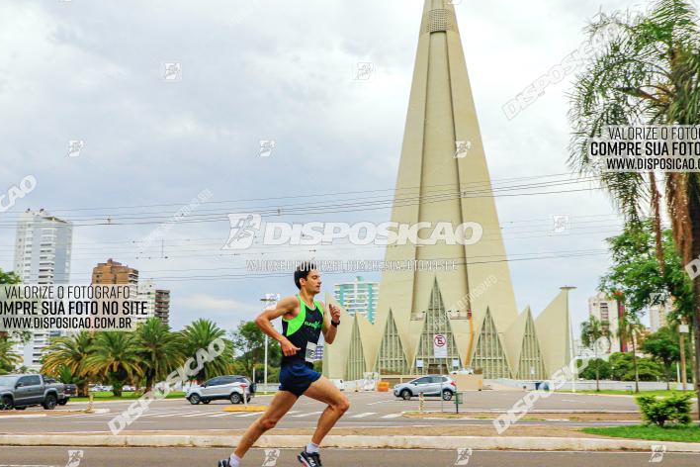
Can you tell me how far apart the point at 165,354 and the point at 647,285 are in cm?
4056

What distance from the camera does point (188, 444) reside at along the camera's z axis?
36.9ft

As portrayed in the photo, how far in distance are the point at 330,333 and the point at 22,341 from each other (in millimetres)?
32642

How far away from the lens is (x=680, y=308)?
22.5 meters

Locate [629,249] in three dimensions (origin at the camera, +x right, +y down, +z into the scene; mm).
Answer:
(11939, 705, 26370)

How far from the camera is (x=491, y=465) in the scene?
8.85 meters

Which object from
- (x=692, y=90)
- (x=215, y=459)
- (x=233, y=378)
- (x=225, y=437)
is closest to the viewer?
(x=215, y=459)

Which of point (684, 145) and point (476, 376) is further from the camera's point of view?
point (476, 376)

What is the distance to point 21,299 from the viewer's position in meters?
31.0

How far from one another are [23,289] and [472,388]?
48.5m

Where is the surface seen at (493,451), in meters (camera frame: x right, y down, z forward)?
(2.55, 3.87, 10.89)

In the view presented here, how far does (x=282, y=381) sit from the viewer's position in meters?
5.53

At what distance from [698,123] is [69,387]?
4314 centimetres

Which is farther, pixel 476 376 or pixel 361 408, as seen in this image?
pixel 476 376

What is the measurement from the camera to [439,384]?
120 ft

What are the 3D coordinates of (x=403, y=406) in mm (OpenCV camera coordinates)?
(2691, 8614, 30811)

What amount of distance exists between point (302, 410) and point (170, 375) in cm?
2926

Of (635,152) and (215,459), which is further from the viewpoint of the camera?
(635,152)

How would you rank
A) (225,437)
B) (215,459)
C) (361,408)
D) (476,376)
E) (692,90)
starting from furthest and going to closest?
(476,376)
(361,408)
(692,90)
(225,437)
(215,459)

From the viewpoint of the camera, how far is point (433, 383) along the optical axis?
120 ft

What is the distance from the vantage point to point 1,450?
10982 mm

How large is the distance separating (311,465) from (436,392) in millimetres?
32431

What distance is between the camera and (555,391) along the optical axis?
63.0 m
